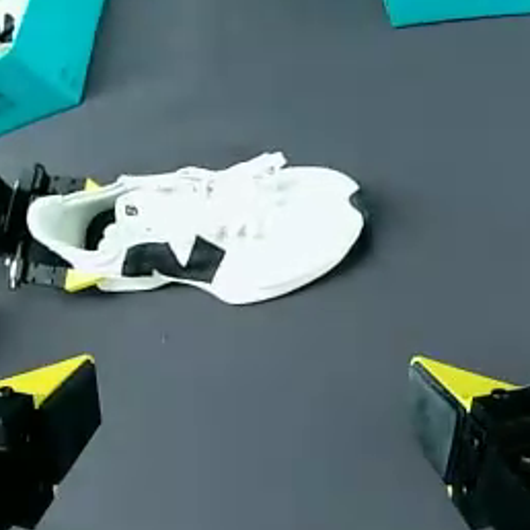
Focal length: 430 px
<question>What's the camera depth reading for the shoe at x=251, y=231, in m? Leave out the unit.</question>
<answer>0.329</answer>
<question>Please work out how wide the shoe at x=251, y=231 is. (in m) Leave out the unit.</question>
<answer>0.105</answer>
